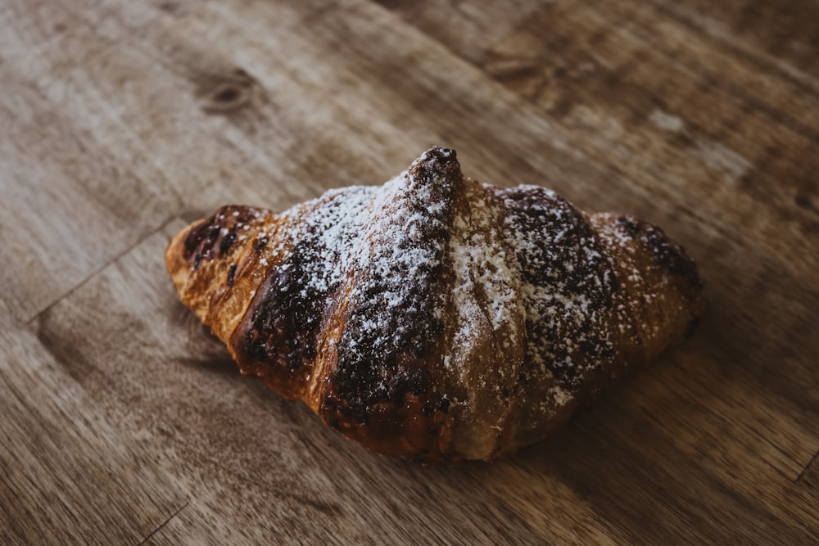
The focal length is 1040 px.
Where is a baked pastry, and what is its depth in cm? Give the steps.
Pixel: (436, 307)
Edge pixels: (178, 291), (694, 319)
Size in the image = sqrt((694 - 178)^2 + (319 - 291)^2) = 517 px
True size ≈ 14.3 cm
Distance = focal length * true size / size in the image = 1040 * 14.3 / 517 = 28.8 cm
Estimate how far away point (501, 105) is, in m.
0.383
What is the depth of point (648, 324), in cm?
29.8
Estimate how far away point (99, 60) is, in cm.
39.8
